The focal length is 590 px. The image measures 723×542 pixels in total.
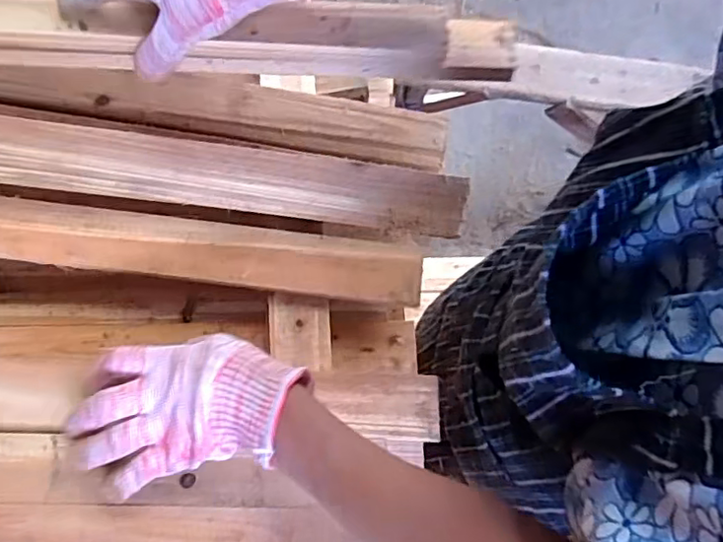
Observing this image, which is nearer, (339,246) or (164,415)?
(164,415)

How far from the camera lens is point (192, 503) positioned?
1.416 ft

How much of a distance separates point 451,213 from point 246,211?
175 mm

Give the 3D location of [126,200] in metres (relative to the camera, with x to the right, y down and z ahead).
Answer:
(-0.207, -0.062, 0.501)

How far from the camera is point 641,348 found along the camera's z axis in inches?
10.98

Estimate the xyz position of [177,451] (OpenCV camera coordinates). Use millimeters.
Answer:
(-132, 129, 401)

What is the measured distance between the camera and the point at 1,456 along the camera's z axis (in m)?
0.42

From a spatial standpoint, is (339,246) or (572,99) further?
(572,99)

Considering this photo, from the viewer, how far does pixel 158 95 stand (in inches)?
20.07

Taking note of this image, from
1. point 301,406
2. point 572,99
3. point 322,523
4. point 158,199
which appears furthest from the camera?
point 572,99

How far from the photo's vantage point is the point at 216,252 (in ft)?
1.64

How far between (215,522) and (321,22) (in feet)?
1.28

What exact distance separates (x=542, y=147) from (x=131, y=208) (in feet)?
5.73

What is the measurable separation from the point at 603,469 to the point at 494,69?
314 mm

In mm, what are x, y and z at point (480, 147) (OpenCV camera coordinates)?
(368, -396, 2028)

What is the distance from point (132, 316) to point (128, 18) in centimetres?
25.0

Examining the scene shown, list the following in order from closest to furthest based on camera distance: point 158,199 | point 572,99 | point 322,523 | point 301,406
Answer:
point 301,406 < point 322,523 < point 158,199 < point 572,99

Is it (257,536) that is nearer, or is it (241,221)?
(257,536)

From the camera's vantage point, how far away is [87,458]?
39.9cm

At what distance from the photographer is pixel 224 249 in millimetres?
500

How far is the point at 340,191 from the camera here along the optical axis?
511mm

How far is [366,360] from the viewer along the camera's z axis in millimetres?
544

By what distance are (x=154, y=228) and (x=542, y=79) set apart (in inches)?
54.05
